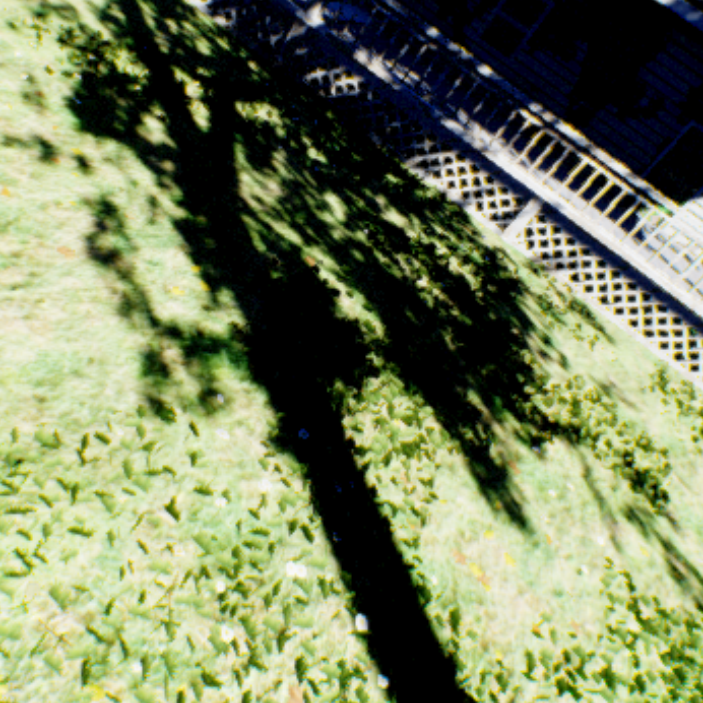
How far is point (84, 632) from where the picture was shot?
10.3 feet

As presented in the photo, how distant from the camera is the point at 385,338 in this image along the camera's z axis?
20.8 ft

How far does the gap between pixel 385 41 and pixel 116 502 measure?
12274 mm

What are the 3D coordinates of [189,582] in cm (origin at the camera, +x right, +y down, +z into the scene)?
(-84, 115, 359)

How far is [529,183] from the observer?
10.4m

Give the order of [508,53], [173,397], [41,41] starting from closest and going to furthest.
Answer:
1. [173,397]
2. [41,41]
3. [508,53]

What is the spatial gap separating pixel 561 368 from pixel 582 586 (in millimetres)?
3434

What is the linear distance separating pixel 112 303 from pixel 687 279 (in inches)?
433

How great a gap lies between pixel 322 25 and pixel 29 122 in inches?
251

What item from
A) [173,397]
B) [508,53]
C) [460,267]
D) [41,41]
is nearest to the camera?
[173,397]

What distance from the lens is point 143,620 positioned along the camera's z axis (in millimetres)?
3322

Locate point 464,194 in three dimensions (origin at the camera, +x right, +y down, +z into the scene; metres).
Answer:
(2.07, -2.98, 11.75)

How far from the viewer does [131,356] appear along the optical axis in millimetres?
4371

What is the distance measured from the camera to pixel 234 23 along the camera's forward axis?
35.4 ft

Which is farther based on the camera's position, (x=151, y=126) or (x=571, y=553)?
(x=151, y=126)

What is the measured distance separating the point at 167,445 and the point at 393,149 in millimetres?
8214

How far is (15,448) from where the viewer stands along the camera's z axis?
3430mm

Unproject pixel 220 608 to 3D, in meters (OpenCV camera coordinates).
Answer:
(-0.68, 1.27, 3.59)

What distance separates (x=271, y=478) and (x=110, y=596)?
4.25 feet

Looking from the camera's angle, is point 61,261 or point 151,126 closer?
point 61,261

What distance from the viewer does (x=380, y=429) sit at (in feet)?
17.4

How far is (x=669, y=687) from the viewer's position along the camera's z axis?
5.24 metres

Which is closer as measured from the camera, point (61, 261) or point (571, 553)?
point (61, 261)
